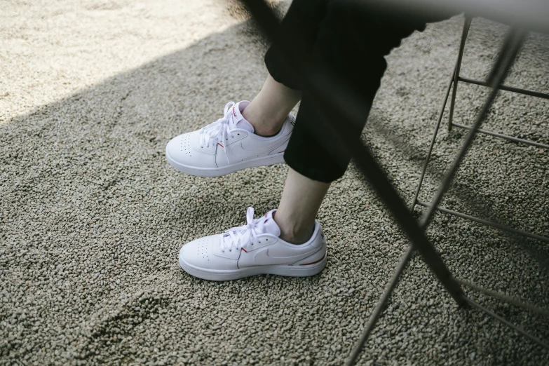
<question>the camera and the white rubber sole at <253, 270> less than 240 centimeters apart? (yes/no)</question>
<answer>yes</answer>
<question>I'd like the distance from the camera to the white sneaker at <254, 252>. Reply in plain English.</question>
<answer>That's 103.7 centimeters.</answer>
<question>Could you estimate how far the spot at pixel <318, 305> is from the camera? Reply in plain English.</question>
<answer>About 102.8 centimeters.</answer>
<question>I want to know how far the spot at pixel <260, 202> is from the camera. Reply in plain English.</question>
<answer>Roughly 123.1 centimeters.</answer>
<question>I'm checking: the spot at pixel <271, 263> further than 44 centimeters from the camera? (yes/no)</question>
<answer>yes</answer>
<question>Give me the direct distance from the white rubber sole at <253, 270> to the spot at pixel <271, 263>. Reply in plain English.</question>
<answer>Close to 3.8 centimeters.</answer>
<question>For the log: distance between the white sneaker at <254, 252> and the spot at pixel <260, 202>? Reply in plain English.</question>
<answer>It comes to 21.0 centimeters.</answer>
